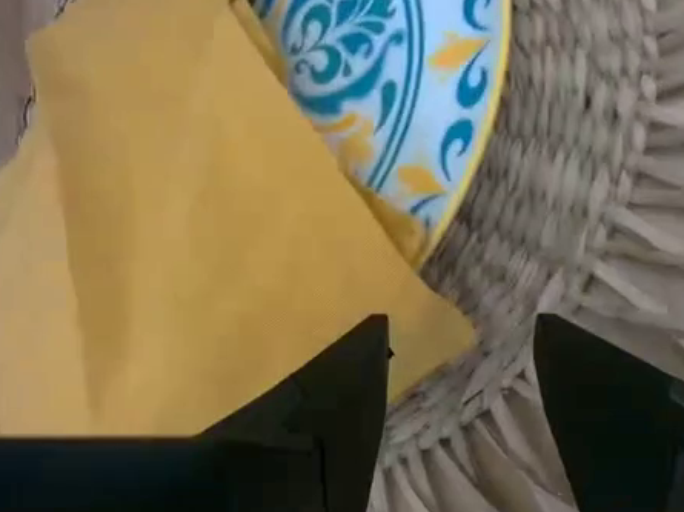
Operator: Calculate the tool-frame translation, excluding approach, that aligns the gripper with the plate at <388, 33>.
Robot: 1.8 cm to the left, then 6.3 cm up
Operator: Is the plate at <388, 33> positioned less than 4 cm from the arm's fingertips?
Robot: no
